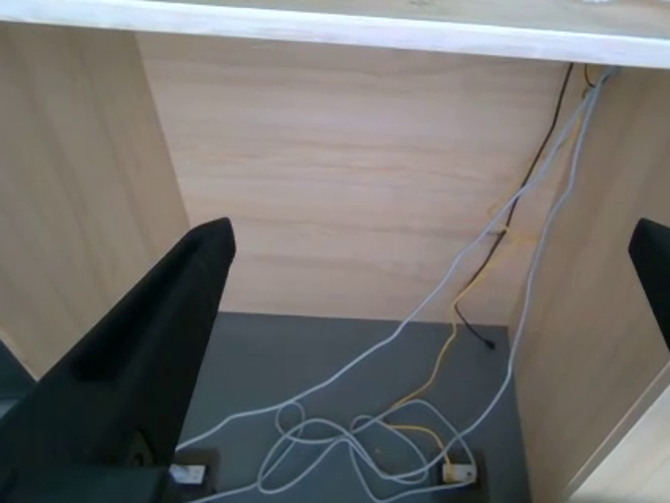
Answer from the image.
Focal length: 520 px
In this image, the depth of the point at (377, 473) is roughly 43.8 inches.
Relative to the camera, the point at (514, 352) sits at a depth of 48.4 inches.
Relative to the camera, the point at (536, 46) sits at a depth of 10.6 inches.
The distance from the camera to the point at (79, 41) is 30.2 inches.
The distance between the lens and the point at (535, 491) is 41.3 inches.
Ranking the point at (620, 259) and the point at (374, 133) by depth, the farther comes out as the point at (374, 133).
